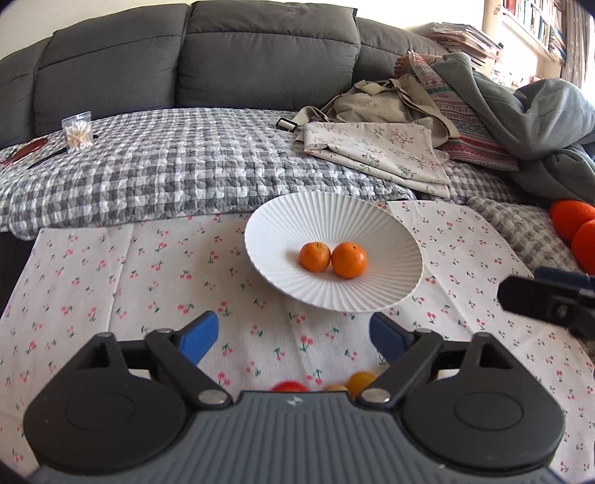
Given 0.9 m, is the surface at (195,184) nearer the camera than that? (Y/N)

Y

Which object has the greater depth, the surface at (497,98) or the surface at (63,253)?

surface at (497,98)

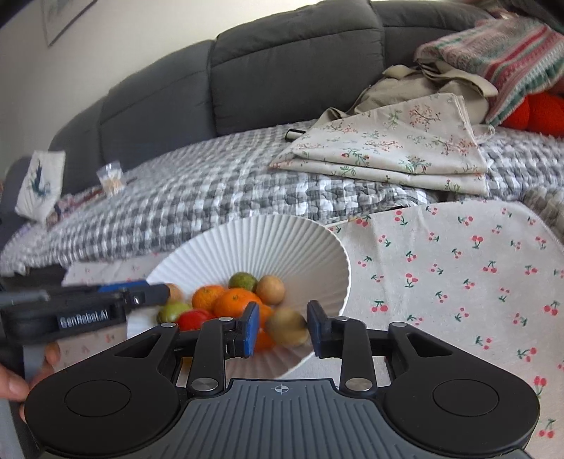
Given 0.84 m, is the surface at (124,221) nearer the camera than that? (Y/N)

Y

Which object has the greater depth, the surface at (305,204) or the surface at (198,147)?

surface at (198,147)

